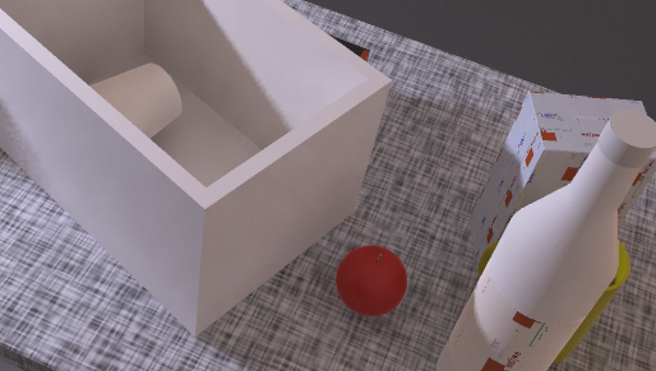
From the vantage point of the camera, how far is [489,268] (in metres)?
0.615

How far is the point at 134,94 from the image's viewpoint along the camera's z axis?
0.771 meters

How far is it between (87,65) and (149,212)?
0.270 m

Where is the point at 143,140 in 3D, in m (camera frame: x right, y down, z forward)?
(-0.131, -0.032, 0.612)

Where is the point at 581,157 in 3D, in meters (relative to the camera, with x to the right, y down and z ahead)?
(0.193, -0.021, 0.674)

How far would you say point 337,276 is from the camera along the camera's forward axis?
2.402 feet

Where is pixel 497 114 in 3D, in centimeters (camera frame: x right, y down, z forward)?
(18.0, -7.6, 93.9)

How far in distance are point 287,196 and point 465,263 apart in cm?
21.0

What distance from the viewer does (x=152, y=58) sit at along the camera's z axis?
0.905 meters

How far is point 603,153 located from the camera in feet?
1.669

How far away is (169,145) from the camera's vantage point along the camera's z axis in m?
0.834

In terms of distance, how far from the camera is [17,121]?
740 millimetres

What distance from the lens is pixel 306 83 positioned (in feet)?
2.453

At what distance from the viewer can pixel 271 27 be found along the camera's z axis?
0.742 metres
